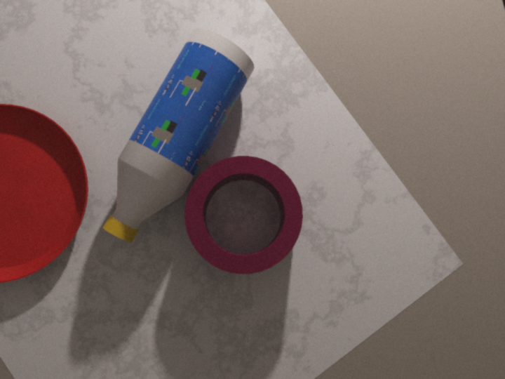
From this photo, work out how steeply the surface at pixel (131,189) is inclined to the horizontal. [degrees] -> 30°
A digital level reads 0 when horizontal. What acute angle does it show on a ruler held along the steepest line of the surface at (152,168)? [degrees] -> 8°
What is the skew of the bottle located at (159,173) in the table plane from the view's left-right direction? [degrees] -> 62°
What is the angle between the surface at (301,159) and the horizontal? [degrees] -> 0°
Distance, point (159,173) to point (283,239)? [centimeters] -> 12.7 centimetres
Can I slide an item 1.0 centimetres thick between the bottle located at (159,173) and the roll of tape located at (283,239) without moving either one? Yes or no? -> No
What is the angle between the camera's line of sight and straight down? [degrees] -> 7°
